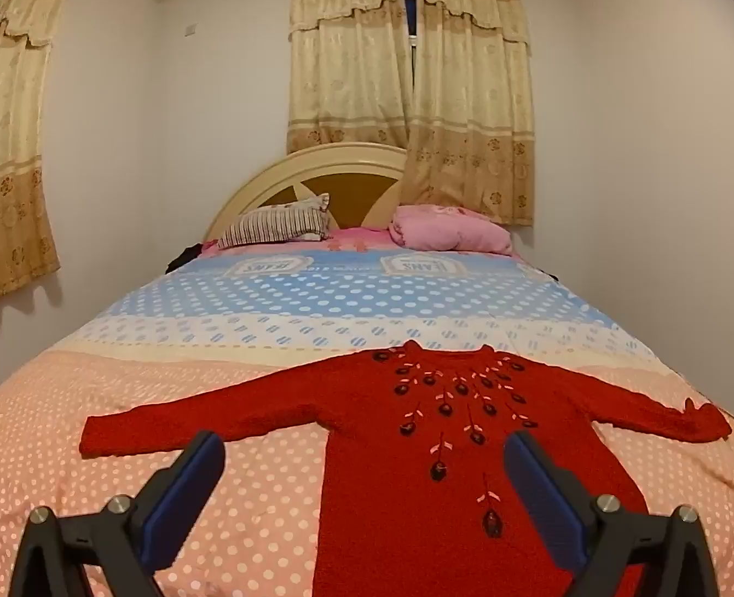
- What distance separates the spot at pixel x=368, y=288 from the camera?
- Depth: 931 mm.
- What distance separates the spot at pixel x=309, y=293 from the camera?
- Depth: 906 mm.
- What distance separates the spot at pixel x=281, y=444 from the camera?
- Depth: 370 mm.
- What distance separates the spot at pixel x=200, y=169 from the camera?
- Depth: 1900 mm.
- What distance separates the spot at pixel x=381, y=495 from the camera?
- Depth: 291 mm.
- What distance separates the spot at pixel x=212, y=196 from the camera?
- Depth: 1956 mm.
